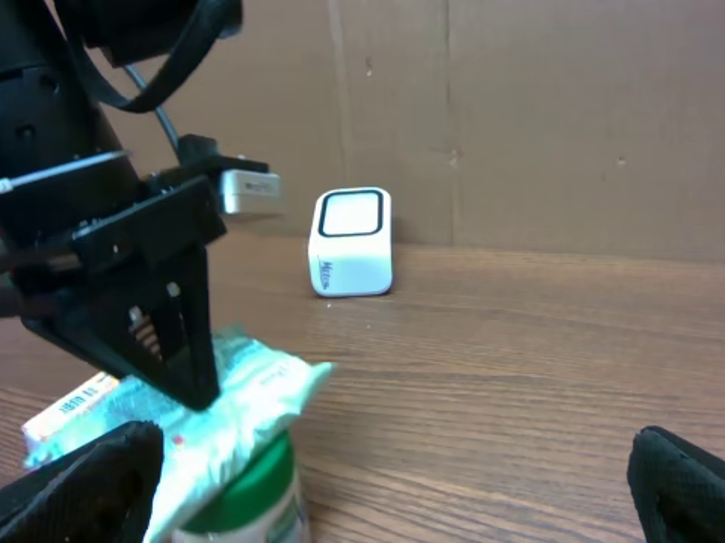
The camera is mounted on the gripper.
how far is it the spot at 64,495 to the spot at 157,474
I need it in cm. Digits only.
2.8

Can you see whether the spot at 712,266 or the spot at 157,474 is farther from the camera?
spot at 712,266

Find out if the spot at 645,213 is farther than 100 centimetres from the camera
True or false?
False

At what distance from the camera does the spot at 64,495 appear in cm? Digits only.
7.2

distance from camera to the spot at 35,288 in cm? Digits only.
19.8

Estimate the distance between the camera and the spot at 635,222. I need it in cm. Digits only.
54.4

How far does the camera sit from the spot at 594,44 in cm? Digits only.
48.6

